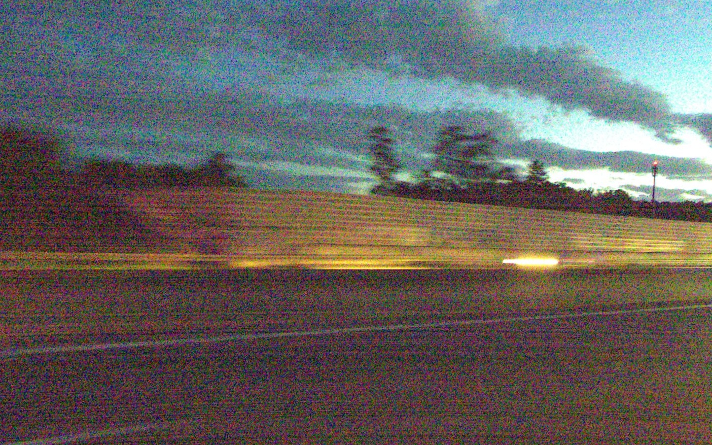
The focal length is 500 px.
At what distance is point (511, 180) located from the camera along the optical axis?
65.2m

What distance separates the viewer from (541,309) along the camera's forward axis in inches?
472

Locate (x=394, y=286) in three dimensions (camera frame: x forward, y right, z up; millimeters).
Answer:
(10709, 838, -1333)

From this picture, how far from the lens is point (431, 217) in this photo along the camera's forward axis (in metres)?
33.9

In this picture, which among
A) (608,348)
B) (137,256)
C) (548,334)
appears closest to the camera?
(608,348)

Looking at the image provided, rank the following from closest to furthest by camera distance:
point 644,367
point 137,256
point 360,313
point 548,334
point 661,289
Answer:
point 644,367 < point 548,334 < point 360,313 < point 661,289 < point 137,256

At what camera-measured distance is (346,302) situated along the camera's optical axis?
1016 centimetres

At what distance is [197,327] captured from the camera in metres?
8.81

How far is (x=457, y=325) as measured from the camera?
9.30 metres

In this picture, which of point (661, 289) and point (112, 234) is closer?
point (661, 289)

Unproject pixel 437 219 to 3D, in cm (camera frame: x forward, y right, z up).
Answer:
(3418, 569, 20)

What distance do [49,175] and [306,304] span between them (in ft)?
84.5

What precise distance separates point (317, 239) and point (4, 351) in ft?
77.7

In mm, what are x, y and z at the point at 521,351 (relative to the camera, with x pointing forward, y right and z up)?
(6987, 2416, -1805)

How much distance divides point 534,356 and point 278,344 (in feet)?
12.2

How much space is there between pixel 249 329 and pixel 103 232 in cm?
2345

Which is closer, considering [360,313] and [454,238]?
[360,313]

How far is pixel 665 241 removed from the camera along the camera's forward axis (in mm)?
45227

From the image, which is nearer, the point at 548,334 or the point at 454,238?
the point at 548,334

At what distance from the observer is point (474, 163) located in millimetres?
58399

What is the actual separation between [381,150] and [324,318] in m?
59.7

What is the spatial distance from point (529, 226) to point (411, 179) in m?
24.7

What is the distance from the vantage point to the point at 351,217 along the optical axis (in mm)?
31320
